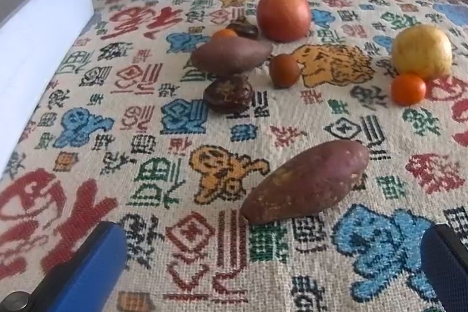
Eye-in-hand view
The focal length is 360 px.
Question: Pushing the sweet potato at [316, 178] from its right side in the image, would it travel toward the edge or the middle of the photo?
A) the edge
B) the middle
Answer: B)

Question: A hand reaching in from which edge of the photo is less likely to knock the sweet potato, right or left?
A) right
B) left
Answer: B)

